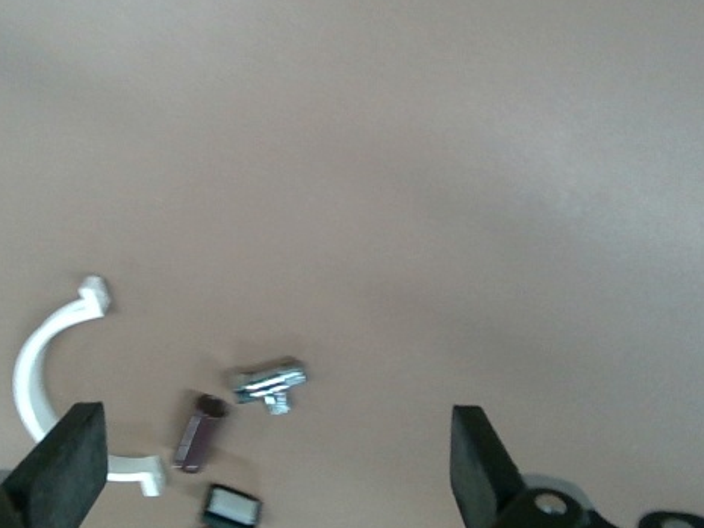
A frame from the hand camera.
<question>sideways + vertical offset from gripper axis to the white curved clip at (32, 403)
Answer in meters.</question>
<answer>Left by 0.230 m, then down by 0.125 m</answer>
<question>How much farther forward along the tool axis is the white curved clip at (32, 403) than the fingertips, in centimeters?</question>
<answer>32.1 cm</answer>
